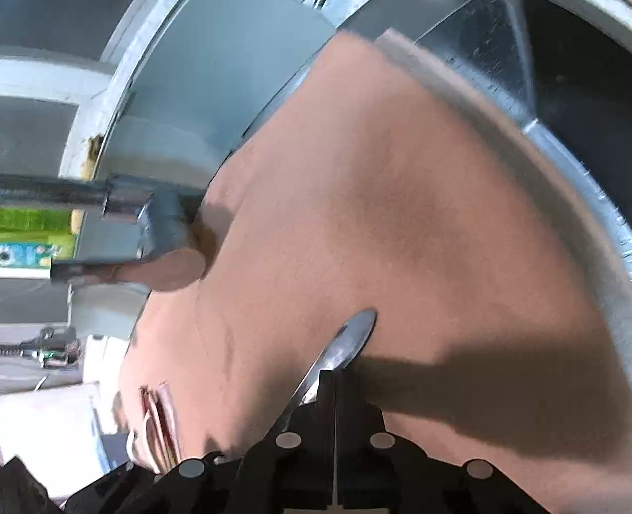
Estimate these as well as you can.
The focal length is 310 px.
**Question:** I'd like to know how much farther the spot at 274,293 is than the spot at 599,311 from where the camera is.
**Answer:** 92 millimeters

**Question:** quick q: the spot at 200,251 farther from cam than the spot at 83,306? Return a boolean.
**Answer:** false

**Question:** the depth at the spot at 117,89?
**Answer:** 320 millimeters

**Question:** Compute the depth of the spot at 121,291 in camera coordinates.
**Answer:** 336 millimeters

